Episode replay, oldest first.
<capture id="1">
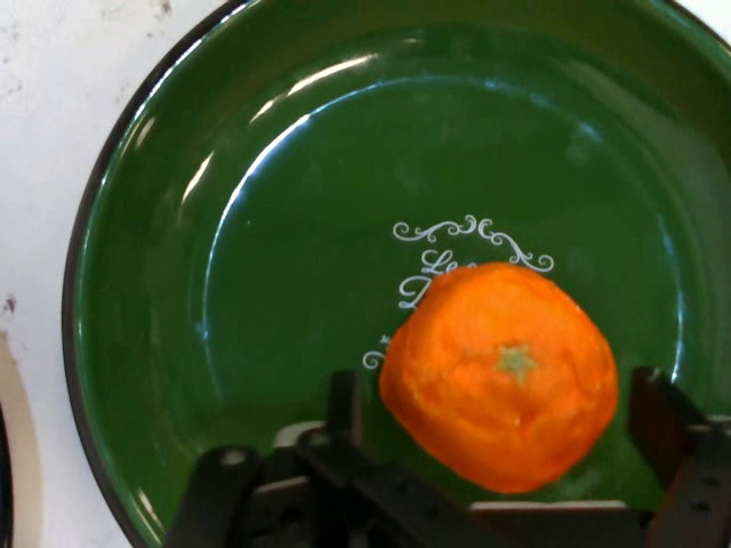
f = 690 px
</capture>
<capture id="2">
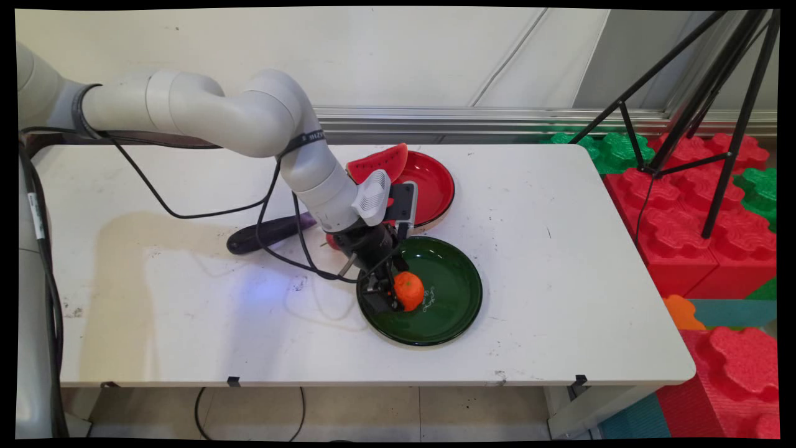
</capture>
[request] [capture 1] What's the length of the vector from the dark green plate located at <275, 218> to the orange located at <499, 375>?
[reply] 95mm.
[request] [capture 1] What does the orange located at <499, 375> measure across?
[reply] 59mm.
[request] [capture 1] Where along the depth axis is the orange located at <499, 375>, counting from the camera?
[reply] 180mm.
